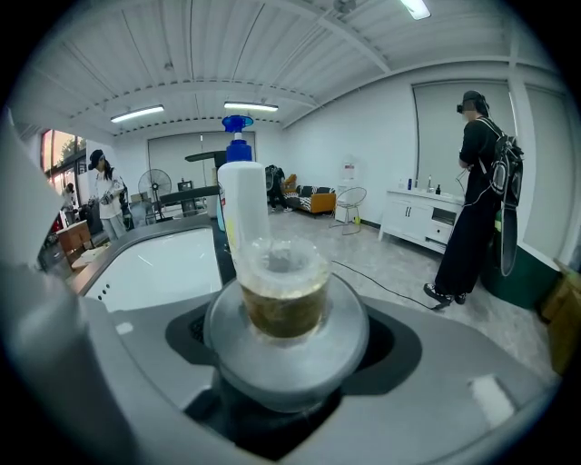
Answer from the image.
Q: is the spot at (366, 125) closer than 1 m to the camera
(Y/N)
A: N
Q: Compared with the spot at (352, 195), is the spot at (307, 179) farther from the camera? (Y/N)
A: Y
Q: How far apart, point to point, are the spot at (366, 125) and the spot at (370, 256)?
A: 2.39 m
